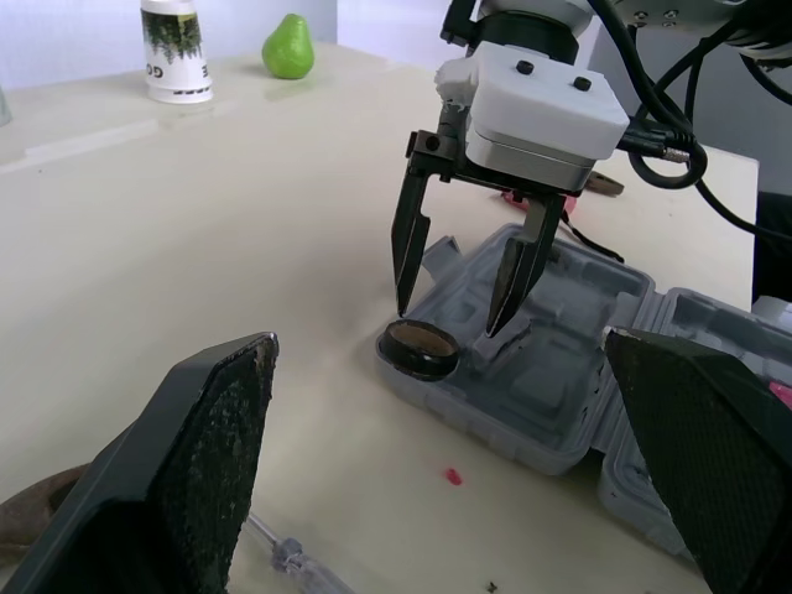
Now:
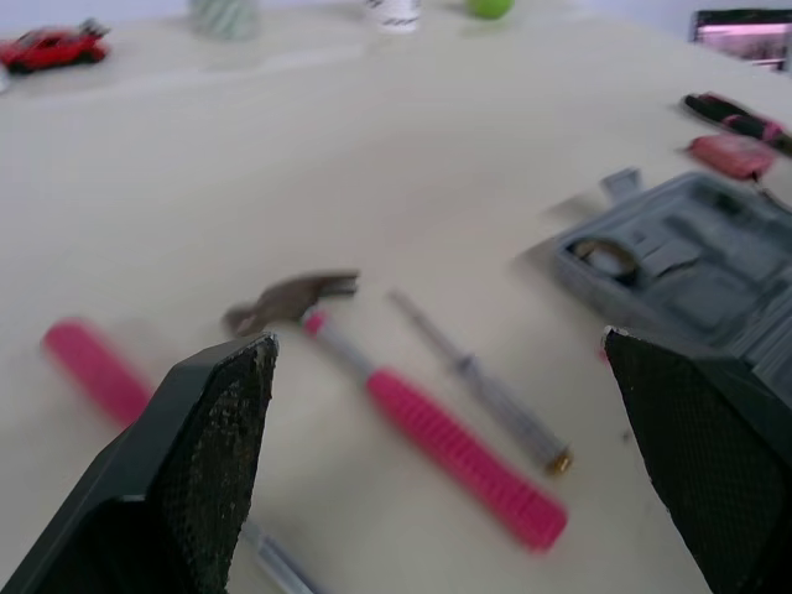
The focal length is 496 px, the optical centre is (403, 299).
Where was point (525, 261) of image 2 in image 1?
[351, 365]
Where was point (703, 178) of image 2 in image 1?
[519, 229]
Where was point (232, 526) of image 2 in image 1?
on the gripper
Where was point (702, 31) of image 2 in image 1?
hidden
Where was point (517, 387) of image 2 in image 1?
[354, 564]
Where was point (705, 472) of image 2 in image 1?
on the gripper
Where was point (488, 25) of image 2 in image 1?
[292, 85]
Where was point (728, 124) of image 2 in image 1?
hidden
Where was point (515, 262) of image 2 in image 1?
[339, 374]
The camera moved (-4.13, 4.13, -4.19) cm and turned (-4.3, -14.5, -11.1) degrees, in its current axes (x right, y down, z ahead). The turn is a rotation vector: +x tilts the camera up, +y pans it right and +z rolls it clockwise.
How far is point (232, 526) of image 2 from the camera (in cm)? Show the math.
Same point in image 1: it moves with the camera, so can't triangulate
Estimated depth ≈ 7.6 cm
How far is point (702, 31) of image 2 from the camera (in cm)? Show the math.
Same point in image 1: hidden, so can't triangulate
Estimated depth ≈ 84.8 cm
